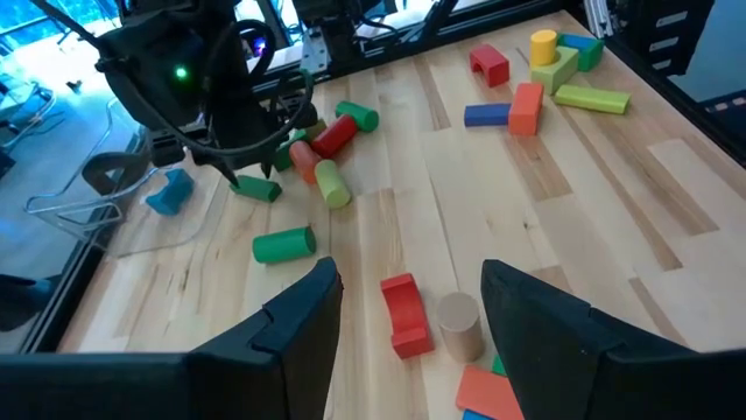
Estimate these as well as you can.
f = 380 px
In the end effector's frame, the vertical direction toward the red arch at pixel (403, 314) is down.
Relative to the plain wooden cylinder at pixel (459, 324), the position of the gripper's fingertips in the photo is higher.
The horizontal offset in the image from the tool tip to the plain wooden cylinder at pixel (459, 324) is 0.046m to the right.
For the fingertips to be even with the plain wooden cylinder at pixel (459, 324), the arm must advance 0.117m.
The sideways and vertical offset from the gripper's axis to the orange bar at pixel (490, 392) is 0.069m to the right and 0.153m down.
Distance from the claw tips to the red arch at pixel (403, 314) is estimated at 0.226m.
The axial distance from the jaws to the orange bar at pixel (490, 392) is 0.109m.
